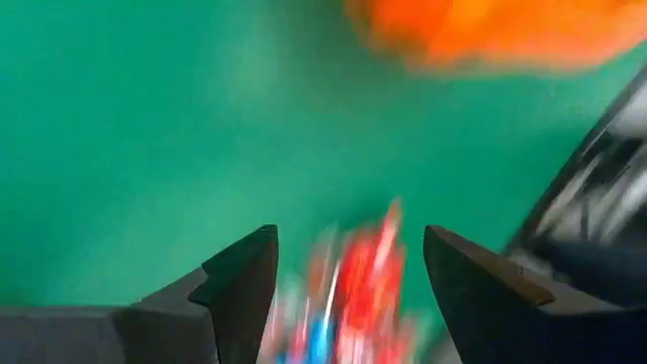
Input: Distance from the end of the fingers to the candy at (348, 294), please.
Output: 7.6 in away.
